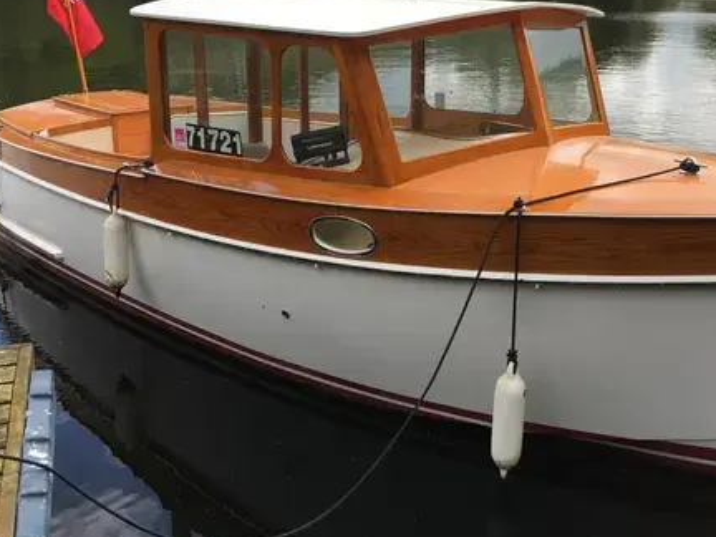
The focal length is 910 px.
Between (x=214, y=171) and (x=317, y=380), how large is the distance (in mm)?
1709

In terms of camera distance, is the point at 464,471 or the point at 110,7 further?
the point at 110,7

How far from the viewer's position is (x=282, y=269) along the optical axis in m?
6.21

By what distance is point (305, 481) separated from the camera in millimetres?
6057

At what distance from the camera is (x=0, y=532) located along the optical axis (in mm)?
4099

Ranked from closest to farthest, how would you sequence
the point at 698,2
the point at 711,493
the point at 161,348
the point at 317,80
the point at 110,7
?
the point at 711,493
the point at 317,80
the point at 161,348
the point at 110,7
the point at 698,2

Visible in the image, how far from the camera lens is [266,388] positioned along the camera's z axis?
23.3ft

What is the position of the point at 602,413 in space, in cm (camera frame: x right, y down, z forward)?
(147, 87, 545)

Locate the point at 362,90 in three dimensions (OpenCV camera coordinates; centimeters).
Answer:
(3, -115, 586)

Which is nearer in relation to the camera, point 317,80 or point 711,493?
point 711,493

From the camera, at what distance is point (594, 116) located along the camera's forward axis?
6.97 m

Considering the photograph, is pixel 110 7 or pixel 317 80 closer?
pixel 317 80

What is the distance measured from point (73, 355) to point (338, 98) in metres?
3.38

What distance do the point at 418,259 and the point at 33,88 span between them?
17.9 meters

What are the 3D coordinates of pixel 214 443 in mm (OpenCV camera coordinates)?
(-1002, 1224, 6568)

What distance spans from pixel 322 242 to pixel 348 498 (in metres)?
1.63

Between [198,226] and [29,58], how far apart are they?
69.1 feet

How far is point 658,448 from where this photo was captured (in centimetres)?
557

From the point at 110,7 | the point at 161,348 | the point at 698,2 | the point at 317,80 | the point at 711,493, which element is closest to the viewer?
the point at 711,493

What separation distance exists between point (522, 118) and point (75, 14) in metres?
6.18

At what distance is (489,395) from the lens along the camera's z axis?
5.73 metres

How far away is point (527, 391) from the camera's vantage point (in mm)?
5541

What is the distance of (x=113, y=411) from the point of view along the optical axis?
708 cm
